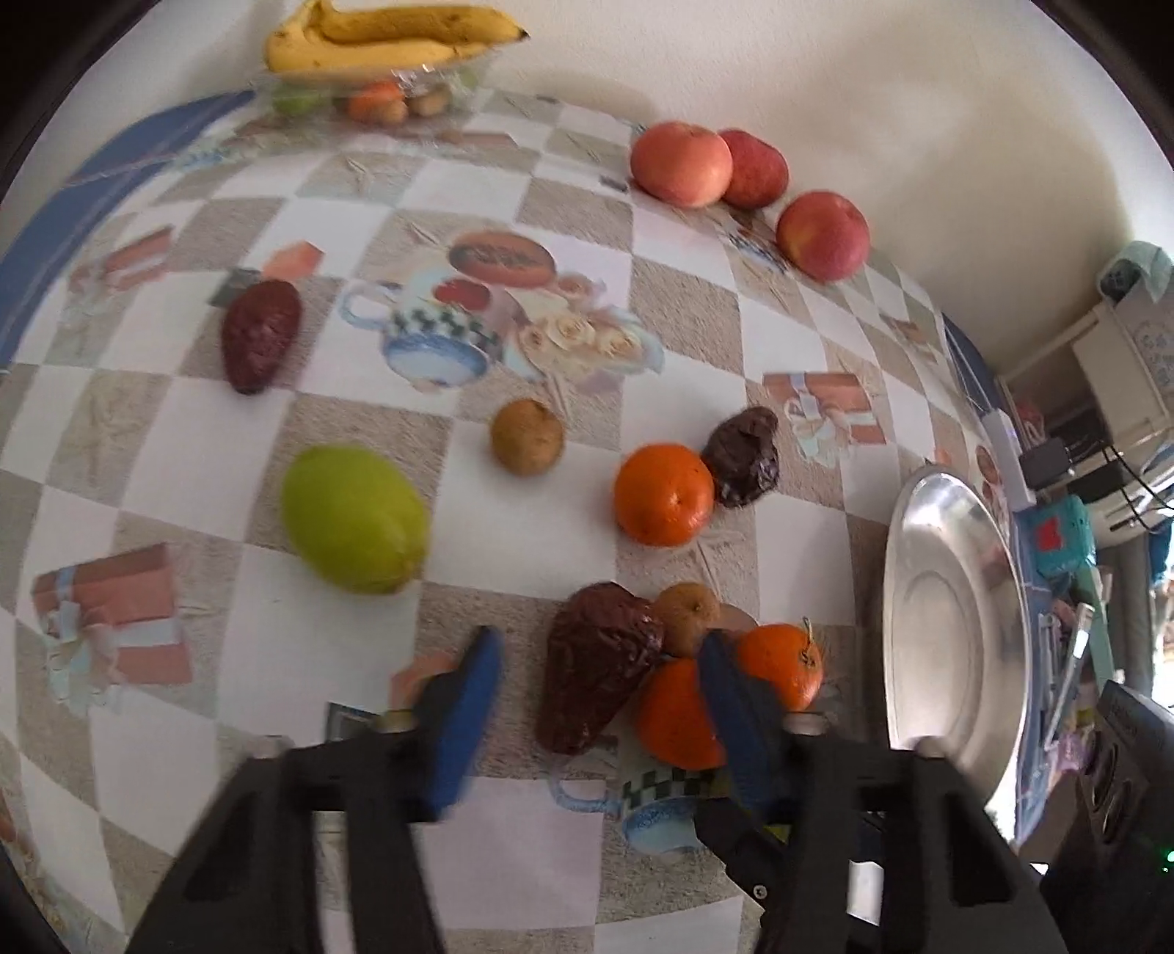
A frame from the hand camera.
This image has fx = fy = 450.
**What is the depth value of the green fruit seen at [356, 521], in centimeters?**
I'd estimate 10.6 centimeters.

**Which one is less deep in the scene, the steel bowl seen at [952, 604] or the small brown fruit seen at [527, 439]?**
The small brown fruit, by the look of it.

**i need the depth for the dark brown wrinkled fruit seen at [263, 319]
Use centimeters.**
Somewhere near 11.9 centimeters.

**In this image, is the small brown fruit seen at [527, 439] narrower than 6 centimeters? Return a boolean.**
true

